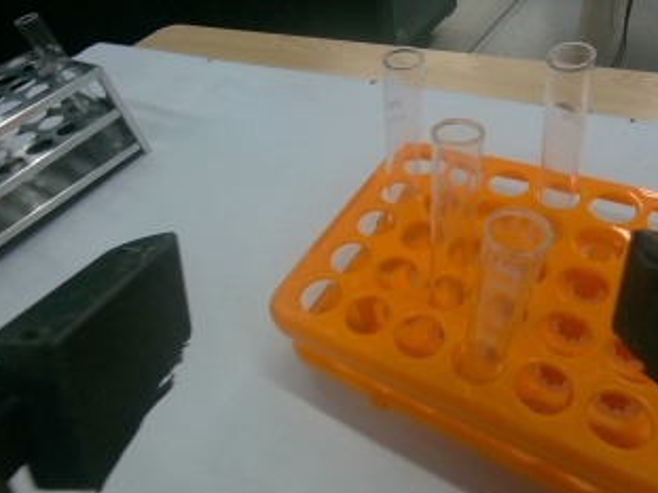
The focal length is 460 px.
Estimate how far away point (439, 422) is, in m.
0.173
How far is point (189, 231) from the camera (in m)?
0.298
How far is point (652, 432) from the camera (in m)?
0.133
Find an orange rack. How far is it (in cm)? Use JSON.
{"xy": [574, 420], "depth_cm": 13.8}
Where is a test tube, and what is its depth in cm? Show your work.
Pixel: (572, 56)
Opposite edges: (544, 122), (584, 127)
Size in the image = √((584 - 544)² + (127 - 122)²) = 40 px
Real size ≈ 1.4 cm
Depth = focal length × real size / size in the image = 460 × 1.4 / 40 = 16.1 cm
